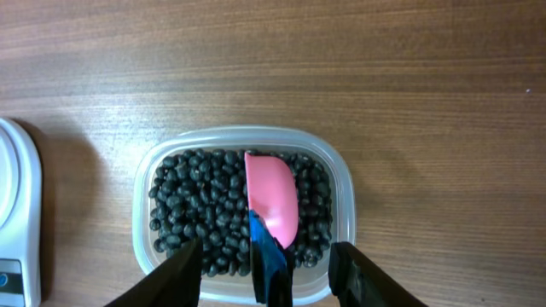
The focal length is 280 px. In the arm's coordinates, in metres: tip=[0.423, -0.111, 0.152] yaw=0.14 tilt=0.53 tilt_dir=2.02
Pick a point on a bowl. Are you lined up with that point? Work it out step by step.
Bowl: pixel (224, 288)
Where the gripper would land: (294, 213)
Error right in the picture ≈ -0.050 m
Error up in the picture ≈ -0.054 m
Picture right, in the arm's axes = (cos(yaw), sin(yaw)) = (cos(0.14), sin(0.14)) = (0.990, 0.140)
Picture up, in the arm's axes = (-sin(yaw), cos(yaw)) = (-0.140, 0.990)
Move = error right × picture right + error up × picture up = -0.050 × (0.990, 0.140) + (-0.054) × (-0.140, 0.990) = (-0.042, -0.060) m
Goal = tip + move = (0.423, -0.111) + (-0.042, -0.060) = (0.381, -0.171) m
Distance to move = √((-0.042)² + (-0.060)²) = 0.073 m
Lined up (within 0.02 m)? 0.073 ≥ 0.02, so no
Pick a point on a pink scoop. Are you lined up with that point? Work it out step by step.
Pink scoop: pixel (271, 194)
Where the gripper would land: (294, 213)
Error right in the picture ≈ -0.015 m
Error up in the picture ≈ 0.013 m
Picture right, in the arm's axes = (cos(yaw), sin(yaw)) = (cos(0.14), sin(0.14)) = (0.990, 0.140)
Picture up, in the arm's axes = (-sin(yaw), cos(yaw)) = (-0.140, 0.990)
Move = error right × picture right + error up × picture up = -0.015 × (0.990, 0.140) + 0.013 × (-0.140, 0.990) = (-0.017, 0.011) m
Goal = tip + move = (0.423, -0.111) + (-0.017, 0.011) = (0.406, -0.100) m
Distance to move = √((-0.017)² + 0.011²) = 0.02025 m
Lined up (within 0.02 m)? 0.02025 ≥ 0.02, so no
